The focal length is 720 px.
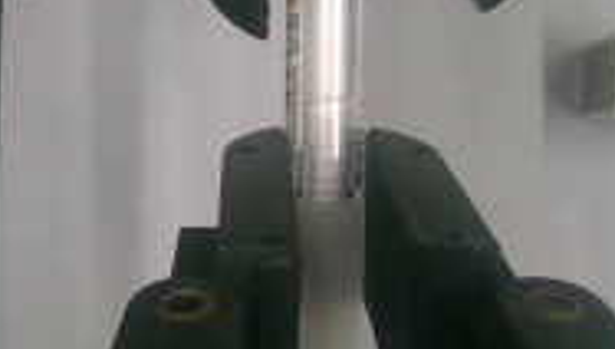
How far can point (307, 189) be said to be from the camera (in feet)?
0.284

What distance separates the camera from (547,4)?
19.3 centimetres

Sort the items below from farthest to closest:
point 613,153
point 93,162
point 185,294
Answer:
point 613,153 → point 93,162 → point 185,294

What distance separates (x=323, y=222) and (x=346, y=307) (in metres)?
0.011

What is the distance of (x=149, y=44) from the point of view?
0.582 ft

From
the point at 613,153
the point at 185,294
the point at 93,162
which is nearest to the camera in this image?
the point at 185,294

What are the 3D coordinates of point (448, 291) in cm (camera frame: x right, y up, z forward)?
(1.4, -1.2, 7.4)

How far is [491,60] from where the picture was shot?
0.191 metres

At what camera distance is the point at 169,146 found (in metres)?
0.179

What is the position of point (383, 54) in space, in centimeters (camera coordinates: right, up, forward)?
(1.9, 3.1, 18.7)

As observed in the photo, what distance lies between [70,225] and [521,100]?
0.121 m

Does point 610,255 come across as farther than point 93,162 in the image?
Yes

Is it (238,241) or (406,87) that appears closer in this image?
(238,241)

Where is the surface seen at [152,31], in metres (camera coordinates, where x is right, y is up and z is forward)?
(-0.039, 0.036, 0.178)

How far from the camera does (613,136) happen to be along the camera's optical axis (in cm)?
19.6

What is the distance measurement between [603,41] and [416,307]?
134 mm

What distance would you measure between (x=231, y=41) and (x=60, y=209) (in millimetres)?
60

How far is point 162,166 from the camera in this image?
17.8cm

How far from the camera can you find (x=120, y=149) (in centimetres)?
17.7

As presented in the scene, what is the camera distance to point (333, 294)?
88 millimetres

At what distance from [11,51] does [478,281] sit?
140mm

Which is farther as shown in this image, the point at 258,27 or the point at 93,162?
the point at 93,162

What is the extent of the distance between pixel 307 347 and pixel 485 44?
125mm
